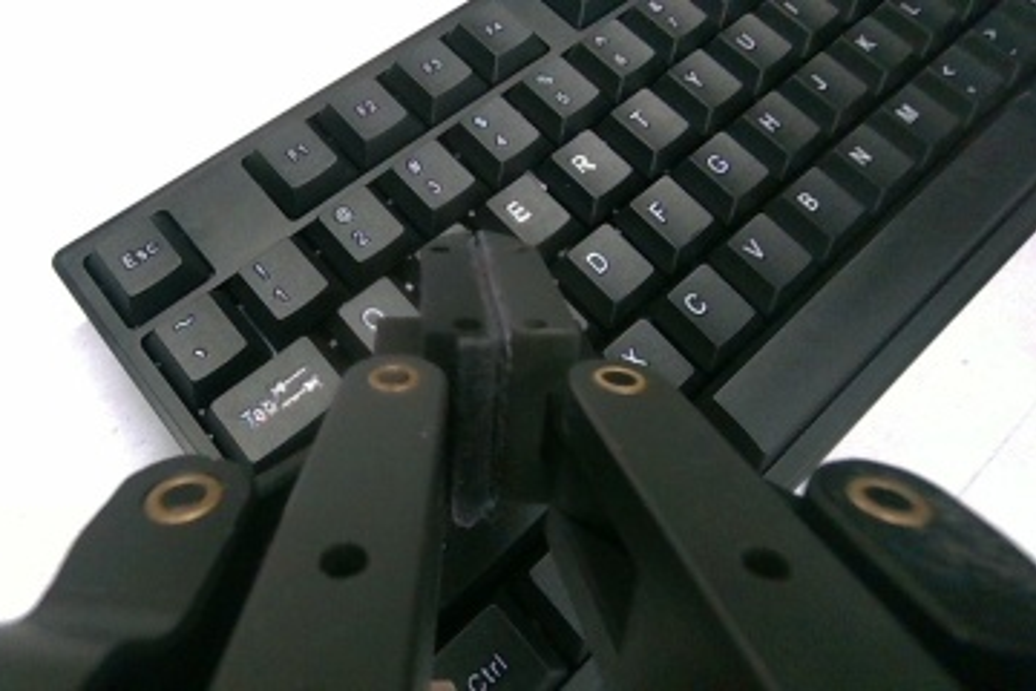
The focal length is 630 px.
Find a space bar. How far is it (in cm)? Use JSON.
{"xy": [769, 398], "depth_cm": 11.7}
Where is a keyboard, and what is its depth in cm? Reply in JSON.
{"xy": [752, 162], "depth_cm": 13.4}
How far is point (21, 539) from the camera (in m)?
0.12
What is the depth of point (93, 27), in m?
0.17
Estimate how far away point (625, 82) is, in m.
0.14
